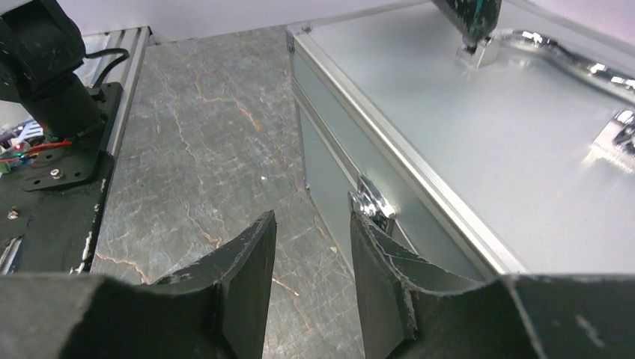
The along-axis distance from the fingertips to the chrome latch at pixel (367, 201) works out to 0.4 inches.
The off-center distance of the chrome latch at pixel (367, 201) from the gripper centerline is 1.0 inches to the right.
